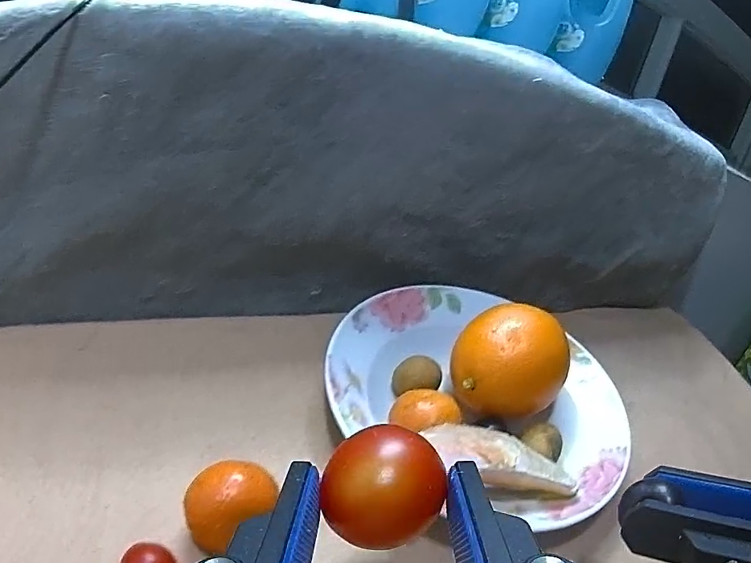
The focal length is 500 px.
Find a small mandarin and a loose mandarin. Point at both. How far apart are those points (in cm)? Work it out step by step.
Small mandarin: pixel (424, 411), depth ≈ 23.8 cm
Loose mandarin: pixel (231, 506), depth ≈ 17.4 cm
Offset across the image ≈ 8.2 cm
Depth offset = 23.8 - 17.4 = 6.4 cm
Distance = √(offset across the image² + depth offset²) = √(8.2² + 6.4²) = 10.4 cm
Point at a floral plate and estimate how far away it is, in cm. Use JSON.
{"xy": [603, 458], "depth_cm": 25.1}
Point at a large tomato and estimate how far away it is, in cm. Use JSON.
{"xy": [383, 486], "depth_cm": 11.4}
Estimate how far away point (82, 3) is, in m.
0.15
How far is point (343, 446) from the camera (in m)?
0.13
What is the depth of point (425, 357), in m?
0.28
